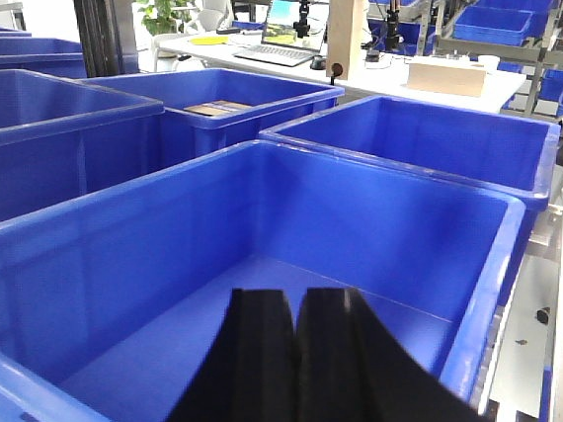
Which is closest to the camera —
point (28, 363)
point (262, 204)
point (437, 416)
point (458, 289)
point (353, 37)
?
point (437, 416)

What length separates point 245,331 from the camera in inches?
3.92

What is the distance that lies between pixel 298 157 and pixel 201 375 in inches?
19.76

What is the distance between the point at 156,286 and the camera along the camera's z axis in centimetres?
49.4

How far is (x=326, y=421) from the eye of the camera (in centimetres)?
7.9

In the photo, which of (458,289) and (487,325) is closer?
(487,325)

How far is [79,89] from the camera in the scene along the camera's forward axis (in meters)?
0.742

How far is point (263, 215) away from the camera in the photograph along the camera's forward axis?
63.7 centimetres

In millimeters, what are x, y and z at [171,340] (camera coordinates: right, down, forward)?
(-104, 123, 477)

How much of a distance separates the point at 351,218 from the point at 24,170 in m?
0.363

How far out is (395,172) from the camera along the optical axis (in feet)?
1.728

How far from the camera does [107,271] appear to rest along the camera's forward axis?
42.8 centimetres

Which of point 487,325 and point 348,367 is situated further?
point 487,325

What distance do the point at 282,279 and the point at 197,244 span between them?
122 millimetres

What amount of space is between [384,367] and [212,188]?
0.465 meters

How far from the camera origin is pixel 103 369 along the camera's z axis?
43.9 cm

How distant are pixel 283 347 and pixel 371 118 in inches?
33.22

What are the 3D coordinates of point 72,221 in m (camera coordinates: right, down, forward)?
(-0.158, 0.008, 0.379)

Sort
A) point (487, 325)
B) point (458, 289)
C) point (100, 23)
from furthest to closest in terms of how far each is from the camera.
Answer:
point (100, 23) > point (458, 289) > point (487, 325)

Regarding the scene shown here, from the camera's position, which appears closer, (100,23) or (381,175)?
(381,175)

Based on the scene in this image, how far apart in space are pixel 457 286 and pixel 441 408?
48.7 cm

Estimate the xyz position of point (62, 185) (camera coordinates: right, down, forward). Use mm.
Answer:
(-256, -31, 584)

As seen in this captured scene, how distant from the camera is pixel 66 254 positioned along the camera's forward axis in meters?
0.383
